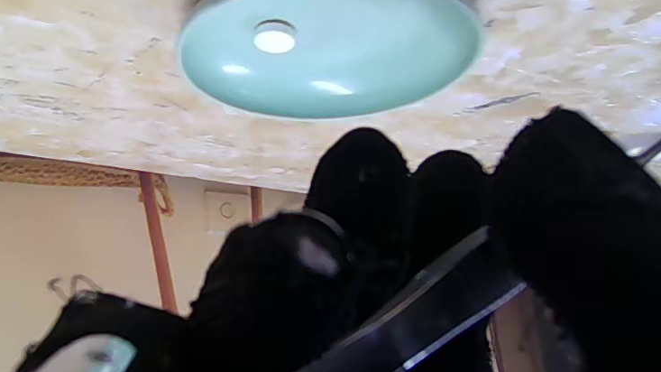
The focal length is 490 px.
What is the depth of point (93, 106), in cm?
26.1
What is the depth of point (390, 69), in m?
0.18
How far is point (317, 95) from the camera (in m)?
0.20
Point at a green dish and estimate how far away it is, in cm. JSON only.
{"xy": [334, 33], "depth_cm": 16.8}
